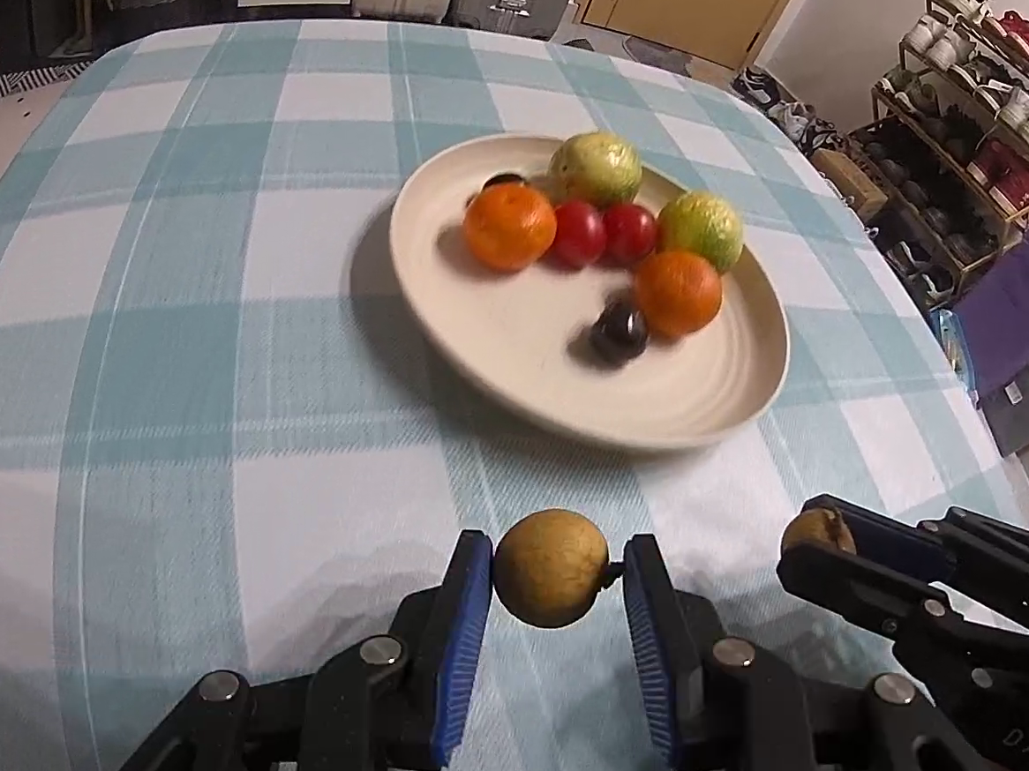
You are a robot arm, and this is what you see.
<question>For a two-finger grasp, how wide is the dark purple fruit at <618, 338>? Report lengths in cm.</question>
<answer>2.4 cm</answer>
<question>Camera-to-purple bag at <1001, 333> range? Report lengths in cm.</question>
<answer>120.3 cm</answer>
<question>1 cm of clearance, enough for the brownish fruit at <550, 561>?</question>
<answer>no</answer>
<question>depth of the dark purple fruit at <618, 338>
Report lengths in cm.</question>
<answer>22.8 cm</answer>
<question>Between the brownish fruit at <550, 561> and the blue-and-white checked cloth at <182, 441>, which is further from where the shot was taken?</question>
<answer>the blue-and-white checked cloth</answer>
